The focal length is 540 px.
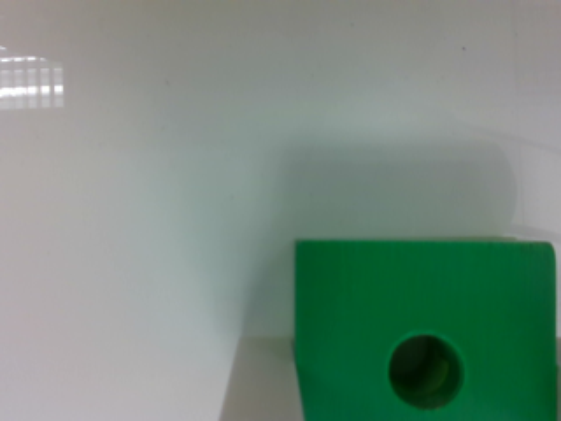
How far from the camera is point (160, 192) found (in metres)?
0.152

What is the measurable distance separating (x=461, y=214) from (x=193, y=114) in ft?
0.265

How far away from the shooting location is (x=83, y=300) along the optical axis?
5.97 inches

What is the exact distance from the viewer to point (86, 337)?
5.96 inches

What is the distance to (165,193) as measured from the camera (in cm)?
15.2

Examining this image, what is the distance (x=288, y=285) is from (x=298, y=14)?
0.250 ft

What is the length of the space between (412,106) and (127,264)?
0.092 metres

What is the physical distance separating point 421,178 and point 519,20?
5.2 cm

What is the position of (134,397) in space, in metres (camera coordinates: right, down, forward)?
(-0.041, 0.052, 0.151)

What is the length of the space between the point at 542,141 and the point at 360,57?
2.22 inches

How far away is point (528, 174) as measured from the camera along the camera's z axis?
0.499 ft

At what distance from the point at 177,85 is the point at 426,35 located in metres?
0.072

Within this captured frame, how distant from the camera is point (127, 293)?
0.497ft

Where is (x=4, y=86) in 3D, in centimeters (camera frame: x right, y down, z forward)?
(-7.8, -3.4, 15.3)

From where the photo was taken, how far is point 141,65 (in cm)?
15.3

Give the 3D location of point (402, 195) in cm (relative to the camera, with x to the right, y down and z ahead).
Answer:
(3.4, -0.4, 15.2)

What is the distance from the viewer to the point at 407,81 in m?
0.152

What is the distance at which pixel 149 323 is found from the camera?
151mm
